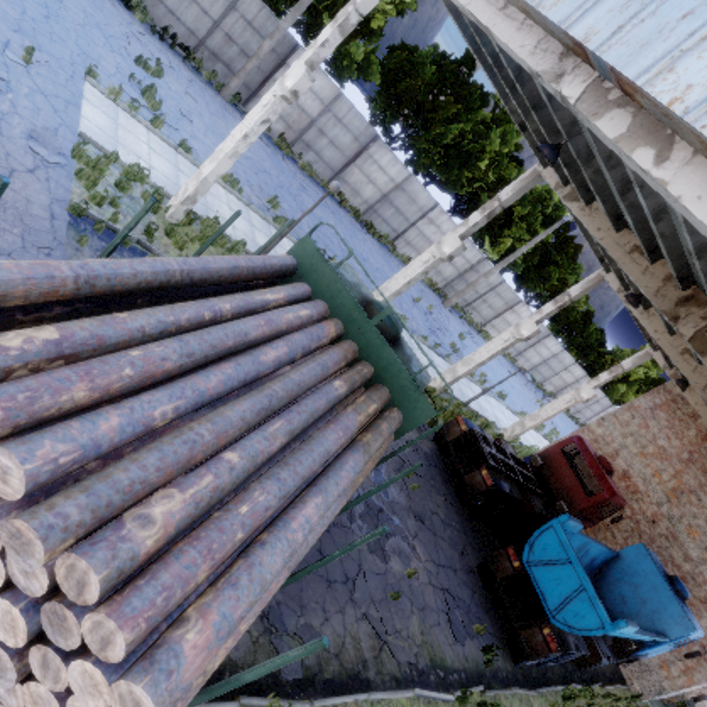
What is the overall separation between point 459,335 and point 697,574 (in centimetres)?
1740

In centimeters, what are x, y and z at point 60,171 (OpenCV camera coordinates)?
(-619, -380, 1111)

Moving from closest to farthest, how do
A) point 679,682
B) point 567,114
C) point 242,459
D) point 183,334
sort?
point 242,459, point 183,334, point 567,114, point 679,682

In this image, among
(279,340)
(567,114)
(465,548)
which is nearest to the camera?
(279,340)

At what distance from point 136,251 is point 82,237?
1.58 m

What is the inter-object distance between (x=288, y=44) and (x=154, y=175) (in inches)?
512

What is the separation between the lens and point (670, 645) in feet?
57.4

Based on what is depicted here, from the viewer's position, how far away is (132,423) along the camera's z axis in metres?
3.74

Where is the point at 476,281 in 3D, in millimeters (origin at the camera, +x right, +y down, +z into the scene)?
(7671, -4497, 35793)

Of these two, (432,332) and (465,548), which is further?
(432,332)

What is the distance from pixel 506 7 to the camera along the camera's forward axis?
8492 millimetres

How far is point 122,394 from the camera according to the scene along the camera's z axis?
13.2ft

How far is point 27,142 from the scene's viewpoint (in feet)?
35.4

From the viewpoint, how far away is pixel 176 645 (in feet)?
10.0

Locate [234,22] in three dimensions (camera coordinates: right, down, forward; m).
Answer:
(-5.04, -13.61, 22.86)

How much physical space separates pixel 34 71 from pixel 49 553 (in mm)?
13871

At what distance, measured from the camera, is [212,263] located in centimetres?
595

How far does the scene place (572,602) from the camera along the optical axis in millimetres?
13478

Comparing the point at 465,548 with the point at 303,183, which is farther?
the point at 303,183

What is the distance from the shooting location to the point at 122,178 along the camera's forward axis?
40.5 ft

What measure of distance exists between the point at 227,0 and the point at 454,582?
23.1m

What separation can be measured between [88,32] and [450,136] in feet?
75.1
